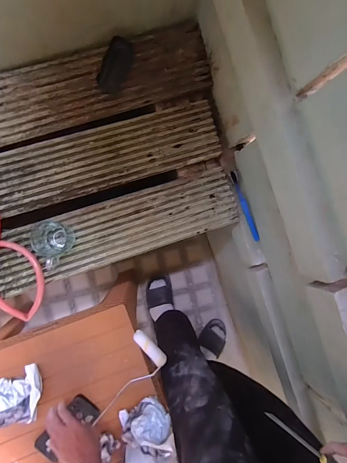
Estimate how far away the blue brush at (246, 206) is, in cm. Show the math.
Edges: (233, 171), (256, 241)
True span across the view ~ 18.4 cm
Span in pixels = sqrt((256 - 233)**2 + (241 - 171)**2) = 74 px
Focal length ~ 280 px
Distance = focal length * true span / span in pixels = 280 * 18.4 / 74 = 69.6 cm
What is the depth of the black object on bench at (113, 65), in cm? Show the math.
Edges: (126, 38), (105, 93)
True span across the view ~ 12.9 cm
Span in pixels = sqrt((126 - 105)**2 + (93 - 38)**2) = 59 px
Distance = focal length * true span / span in pixels = 280 * 12.9 / 59 = 61.2 cm
